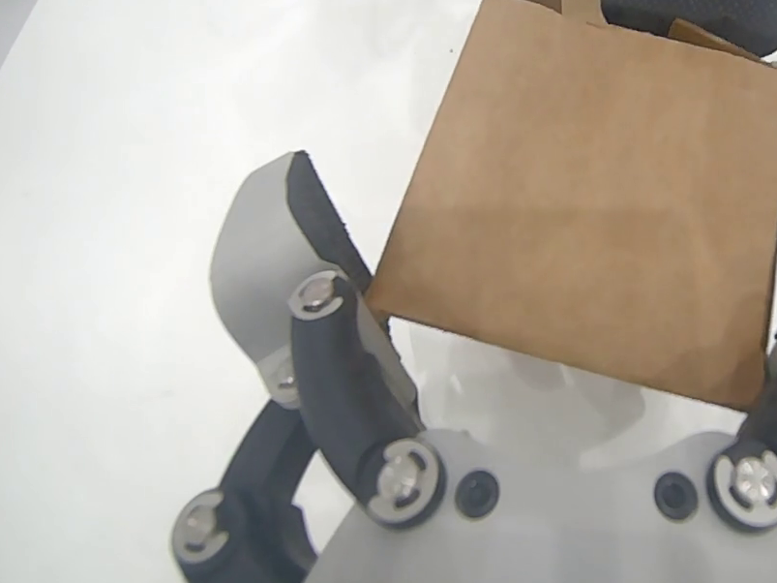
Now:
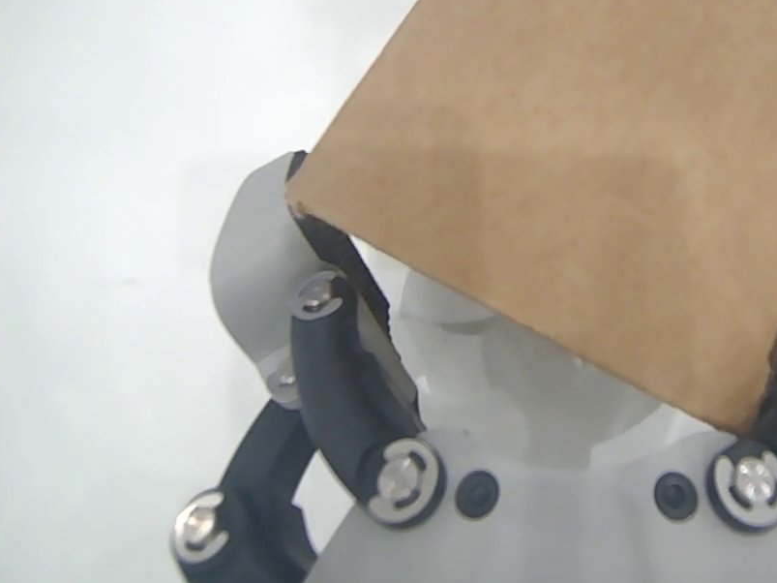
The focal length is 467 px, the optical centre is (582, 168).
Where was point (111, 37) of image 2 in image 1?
[137, 177]
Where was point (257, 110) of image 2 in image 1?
hidden
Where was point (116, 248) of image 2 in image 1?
[157, 366]
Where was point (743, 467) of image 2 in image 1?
on the gripper
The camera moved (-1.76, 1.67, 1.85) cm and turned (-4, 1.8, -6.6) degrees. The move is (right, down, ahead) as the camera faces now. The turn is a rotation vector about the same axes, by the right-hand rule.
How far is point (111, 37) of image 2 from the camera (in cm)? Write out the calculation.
Match in image 1: (137, 177)
Lens distortion: too large to triangulate
Depth ≈ 15.1 cm
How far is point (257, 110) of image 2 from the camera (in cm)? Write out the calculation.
Match in image 1: hidden, so can't triangulate
Depth ≈ 15.1 cm
